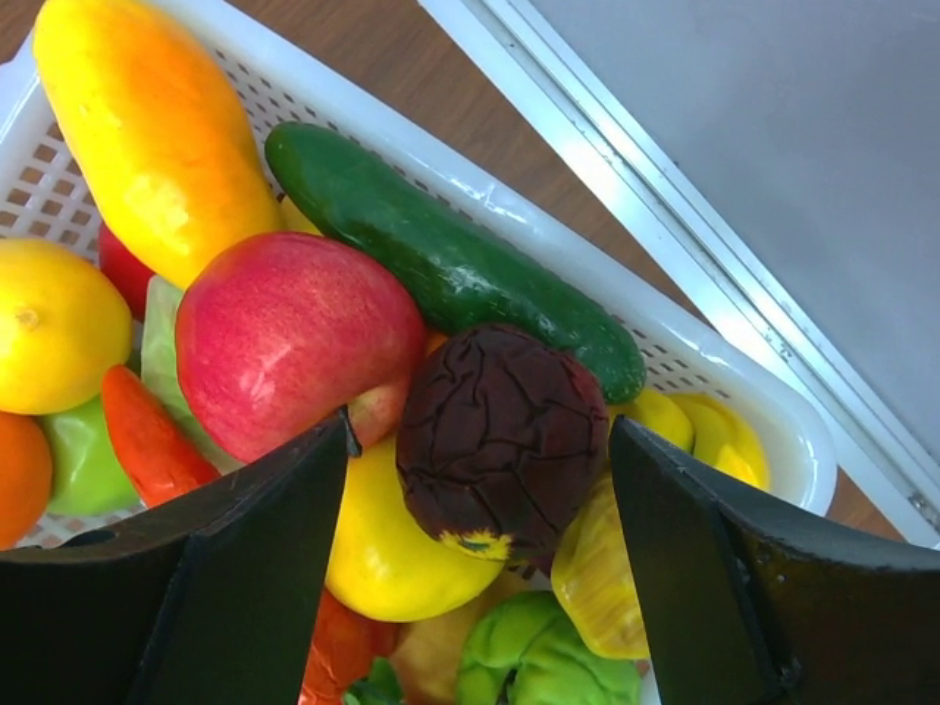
Q: is the carrot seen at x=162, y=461 on the left or right of the robot's hand in this shot?
A: left
Q: which way from the jaws is the red fruit seen at x=298, y=329 in the image, right or left?
A: left
Q: Is the red fruit seen at x=298, y=329 down or up from the carrot as it appears in the image?
A: up
